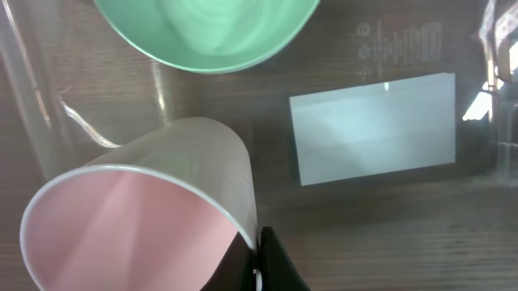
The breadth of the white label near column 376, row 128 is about seven centimetres.
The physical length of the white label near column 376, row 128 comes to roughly twelve centimetres.
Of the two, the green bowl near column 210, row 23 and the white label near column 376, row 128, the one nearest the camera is the green bowl.
